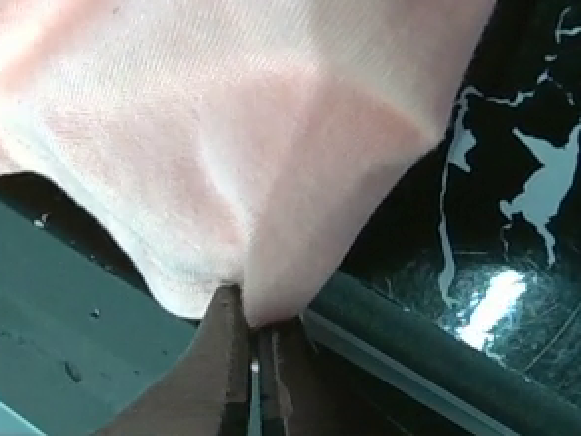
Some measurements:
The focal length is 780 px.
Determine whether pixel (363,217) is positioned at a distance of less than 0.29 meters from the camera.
yep
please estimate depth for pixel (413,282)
0.134 meters
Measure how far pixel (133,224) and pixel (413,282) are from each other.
0.050 meters
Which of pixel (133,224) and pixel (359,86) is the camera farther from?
pixel (133,224)
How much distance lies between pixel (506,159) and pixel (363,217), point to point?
0.023 meters
